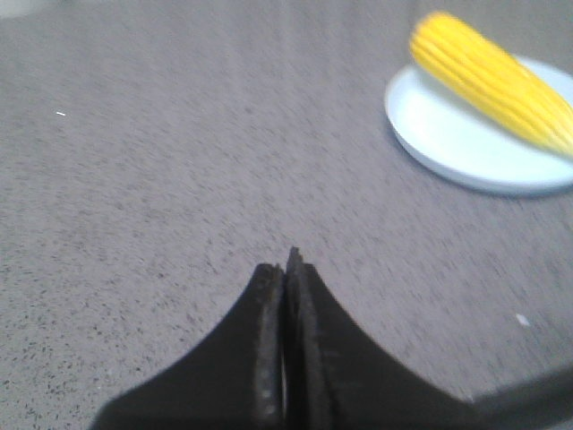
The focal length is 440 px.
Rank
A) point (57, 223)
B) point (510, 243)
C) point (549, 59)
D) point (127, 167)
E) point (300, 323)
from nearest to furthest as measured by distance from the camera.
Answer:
point (300, 323)
point (510, 243)
point (57, 223)
point (127, 167)
point (549, 59)

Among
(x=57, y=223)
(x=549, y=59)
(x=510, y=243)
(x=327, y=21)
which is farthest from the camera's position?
(x=327, y=21)

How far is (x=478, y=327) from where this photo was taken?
26.3 centimetres

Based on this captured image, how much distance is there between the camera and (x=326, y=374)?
0.068 meters

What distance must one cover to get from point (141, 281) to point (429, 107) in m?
0.296

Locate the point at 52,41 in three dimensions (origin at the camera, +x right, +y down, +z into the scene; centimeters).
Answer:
(-30.3, -19.8, 57.0)

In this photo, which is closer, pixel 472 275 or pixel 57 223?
pixel 472 275

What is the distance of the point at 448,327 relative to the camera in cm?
26.4

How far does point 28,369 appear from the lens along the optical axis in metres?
0.258

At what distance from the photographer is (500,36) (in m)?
0.512

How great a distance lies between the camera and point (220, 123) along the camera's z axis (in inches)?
16.68

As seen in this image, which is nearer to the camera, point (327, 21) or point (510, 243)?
point (510, 243)

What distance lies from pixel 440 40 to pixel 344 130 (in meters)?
0.114

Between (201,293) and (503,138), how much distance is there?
0.922 ft

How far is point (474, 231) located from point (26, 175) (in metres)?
0.368

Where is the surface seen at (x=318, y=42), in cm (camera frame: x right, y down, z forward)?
(3.7, -18.3, 53.0)

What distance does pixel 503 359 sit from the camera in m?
0.249

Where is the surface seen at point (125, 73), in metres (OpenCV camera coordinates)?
(-0.183, -0.137, 0.501)

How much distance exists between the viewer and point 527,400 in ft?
0.779

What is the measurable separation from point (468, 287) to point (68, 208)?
0.991 feet

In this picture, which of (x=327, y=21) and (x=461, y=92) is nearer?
(x=461, y=92)

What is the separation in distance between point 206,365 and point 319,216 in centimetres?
26.5

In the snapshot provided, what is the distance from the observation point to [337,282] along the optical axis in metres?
0.289
